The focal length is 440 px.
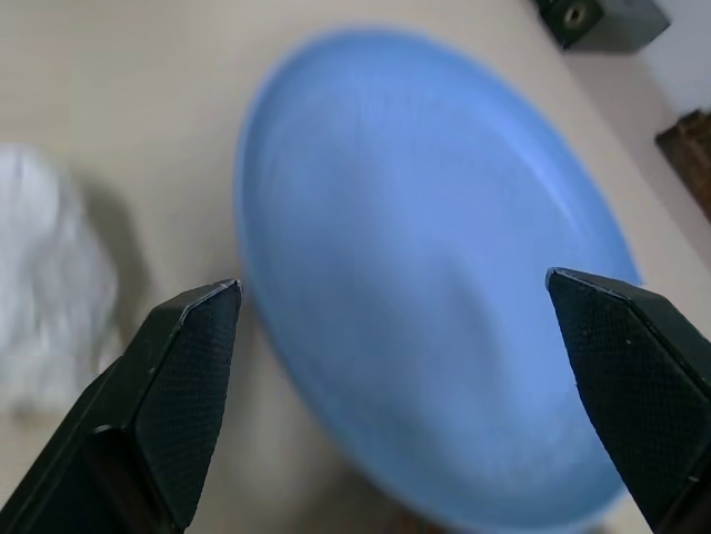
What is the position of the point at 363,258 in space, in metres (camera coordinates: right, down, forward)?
(0.005, -0.003, 0.161)

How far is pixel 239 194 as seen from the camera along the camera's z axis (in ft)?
0.432

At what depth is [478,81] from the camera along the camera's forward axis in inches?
8.79

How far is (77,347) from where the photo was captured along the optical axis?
0.316ft

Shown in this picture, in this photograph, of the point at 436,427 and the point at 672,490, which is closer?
the point at 672,490

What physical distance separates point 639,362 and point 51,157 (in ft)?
0.479

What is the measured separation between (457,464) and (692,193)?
1.392 feet

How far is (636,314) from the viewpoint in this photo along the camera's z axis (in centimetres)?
7.3

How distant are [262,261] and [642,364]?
0.098m

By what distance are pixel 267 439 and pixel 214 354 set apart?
42mm

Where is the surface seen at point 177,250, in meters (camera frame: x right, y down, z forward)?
(-0.050, -0.004, 0.126)

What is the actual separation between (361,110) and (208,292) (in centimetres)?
12.8

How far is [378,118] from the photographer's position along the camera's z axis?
7.60 inches

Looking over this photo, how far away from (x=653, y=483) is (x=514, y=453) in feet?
0.317

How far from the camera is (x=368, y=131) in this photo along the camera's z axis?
0.616 feet

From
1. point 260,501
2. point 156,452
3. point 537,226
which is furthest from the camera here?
point 537,226

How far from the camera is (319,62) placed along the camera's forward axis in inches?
6.67

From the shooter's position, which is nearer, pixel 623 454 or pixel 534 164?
pixel 623 454

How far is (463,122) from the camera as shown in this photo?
0.228 metres

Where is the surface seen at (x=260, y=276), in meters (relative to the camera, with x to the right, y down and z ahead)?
(-0.026, 0.003, 0.129)

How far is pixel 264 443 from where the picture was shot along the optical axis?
11.3 centimetres

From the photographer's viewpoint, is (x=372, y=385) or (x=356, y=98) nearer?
(x=372, y=385)

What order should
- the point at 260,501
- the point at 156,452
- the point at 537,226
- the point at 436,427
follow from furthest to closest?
1. the point at 537,226
2. the point at 436,427
3. the point at 260,501
4. the point at 156,452
